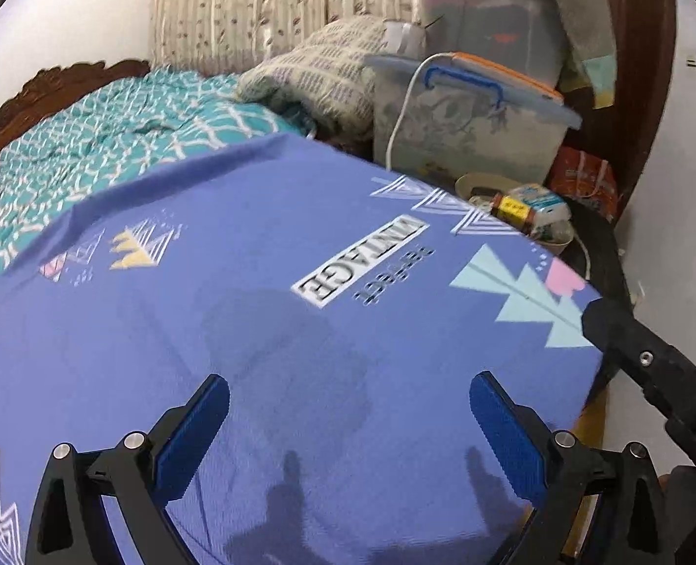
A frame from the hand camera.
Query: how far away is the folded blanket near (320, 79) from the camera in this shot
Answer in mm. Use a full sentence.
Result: Relative to the camera, the folded blanket near (320, 79) sits at a depth of 595 mm.
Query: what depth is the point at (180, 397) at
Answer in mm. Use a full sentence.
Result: The point at (180, 397) has a depth from the camera of 173 mm.
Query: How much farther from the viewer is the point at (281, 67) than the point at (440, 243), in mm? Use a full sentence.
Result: Measured from the camera, the point at (281, 67) sits behind the point at (440, 243) by 278 mm.
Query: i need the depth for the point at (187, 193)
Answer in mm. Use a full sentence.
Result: Relative to the camera, the point at (187, 193) sits at a depth of 417 mm.
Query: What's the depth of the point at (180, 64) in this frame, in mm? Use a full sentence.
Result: The depth of the point at (180, 64) is 1459 mm.
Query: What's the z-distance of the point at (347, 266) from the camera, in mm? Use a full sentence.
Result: Along the camera's viewing axis, the point at (347, 266) is 279 mm out.
